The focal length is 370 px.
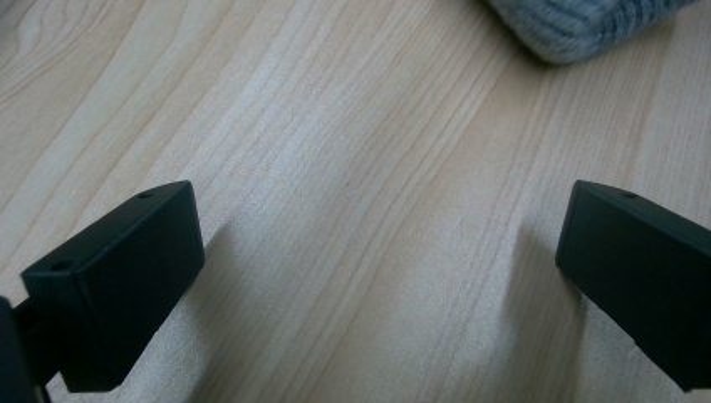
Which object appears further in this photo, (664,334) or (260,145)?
(260,145)

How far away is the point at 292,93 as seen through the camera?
0.116m

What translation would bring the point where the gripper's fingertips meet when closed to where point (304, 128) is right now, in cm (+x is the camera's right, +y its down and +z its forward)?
(-2.0, -1.8, 0.4)

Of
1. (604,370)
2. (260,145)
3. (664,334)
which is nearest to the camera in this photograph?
(664,334)

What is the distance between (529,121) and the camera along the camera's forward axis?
11.3cm

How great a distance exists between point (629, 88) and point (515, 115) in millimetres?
41

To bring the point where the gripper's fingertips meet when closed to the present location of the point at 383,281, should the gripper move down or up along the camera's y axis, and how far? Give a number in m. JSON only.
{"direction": "down", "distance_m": 0.025}

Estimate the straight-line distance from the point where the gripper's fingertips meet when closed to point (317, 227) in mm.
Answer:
21

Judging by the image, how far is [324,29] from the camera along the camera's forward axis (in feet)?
0.416

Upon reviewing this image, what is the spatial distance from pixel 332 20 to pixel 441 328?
107 mm

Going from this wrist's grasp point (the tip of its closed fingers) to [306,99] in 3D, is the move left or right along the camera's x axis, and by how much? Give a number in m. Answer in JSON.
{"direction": "left", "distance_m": 0.020}

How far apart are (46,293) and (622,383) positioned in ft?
0.382

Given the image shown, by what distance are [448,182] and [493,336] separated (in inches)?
1.68

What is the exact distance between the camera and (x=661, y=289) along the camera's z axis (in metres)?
0.062

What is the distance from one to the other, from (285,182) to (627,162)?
0.334 feet

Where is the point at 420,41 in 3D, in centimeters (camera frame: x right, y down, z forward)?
(2.2, -5.5, 12.5)

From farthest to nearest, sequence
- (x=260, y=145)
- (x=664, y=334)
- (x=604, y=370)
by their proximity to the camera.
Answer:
(x=260, y=145), (x=604, y=370), (x=664, y=334)

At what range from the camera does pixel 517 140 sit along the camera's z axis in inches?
4.35

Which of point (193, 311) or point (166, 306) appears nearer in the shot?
point (166, 306)

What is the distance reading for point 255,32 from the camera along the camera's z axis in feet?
0.414

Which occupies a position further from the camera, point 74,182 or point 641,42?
point 641,42

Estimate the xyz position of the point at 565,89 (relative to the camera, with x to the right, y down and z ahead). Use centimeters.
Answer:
(6.9, -3.7, 11.8)

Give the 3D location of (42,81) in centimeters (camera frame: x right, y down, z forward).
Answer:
(-10.2, -3.9, 11.8)

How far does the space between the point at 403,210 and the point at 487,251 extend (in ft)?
0.081

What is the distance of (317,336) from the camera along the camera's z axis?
0.089 m

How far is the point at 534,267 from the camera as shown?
96mm

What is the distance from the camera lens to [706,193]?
0.105 meters
